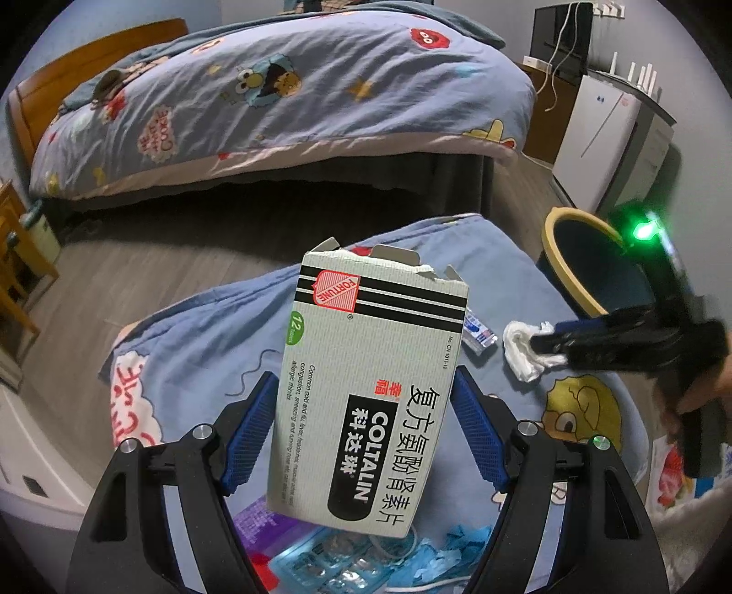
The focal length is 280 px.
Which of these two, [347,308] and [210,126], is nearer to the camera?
[347,308]

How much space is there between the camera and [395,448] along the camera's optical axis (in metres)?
0.103

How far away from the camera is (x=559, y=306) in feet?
0.906

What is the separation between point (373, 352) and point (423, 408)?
0.031 metres

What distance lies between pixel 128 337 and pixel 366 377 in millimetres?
288

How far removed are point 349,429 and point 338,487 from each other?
0.096 ft

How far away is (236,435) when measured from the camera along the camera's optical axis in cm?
7.4

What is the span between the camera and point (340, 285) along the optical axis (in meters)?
0.109

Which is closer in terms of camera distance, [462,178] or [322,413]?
[322,413]

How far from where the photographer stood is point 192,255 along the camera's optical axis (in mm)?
636

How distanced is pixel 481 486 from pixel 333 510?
0.142 meters

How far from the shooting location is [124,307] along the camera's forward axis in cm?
53.2

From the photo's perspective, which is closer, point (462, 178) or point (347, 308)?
point (347, 308)

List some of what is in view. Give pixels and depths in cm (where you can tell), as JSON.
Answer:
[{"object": "grey-green medicine box", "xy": [366, 347], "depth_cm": 10.7}, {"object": "blue cartoon blanket", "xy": [206, 347], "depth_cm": 22.9}, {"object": "blister pack", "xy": [330, 562]}, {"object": "purple wrapper", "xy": [261, 521], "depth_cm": 13.3}, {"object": "white cabinet", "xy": [595, 137]}]

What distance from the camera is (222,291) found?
265 millimetres

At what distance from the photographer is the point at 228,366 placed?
0.228m

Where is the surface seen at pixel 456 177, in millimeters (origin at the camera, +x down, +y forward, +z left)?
(-244, 495, -176)

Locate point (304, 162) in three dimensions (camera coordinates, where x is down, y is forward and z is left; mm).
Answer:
(-262, 475, 117)
